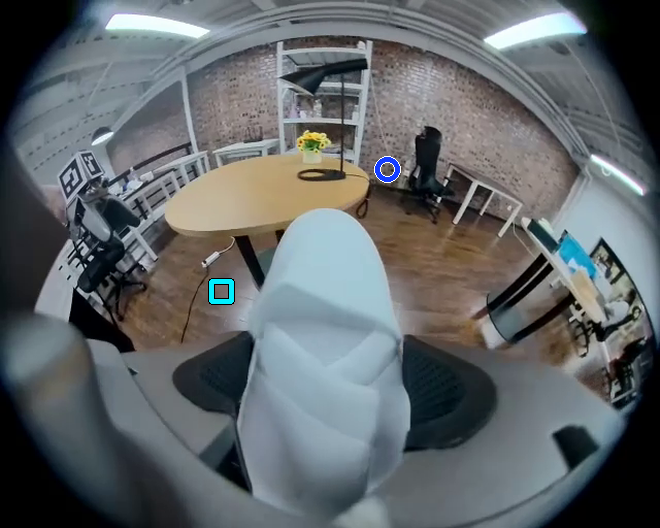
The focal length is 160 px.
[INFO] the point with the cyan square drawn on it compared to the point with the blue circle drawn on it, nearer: the point with the cyan square drawn on it
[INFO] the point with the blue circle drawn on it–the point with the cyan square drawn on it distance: 306.4 cm
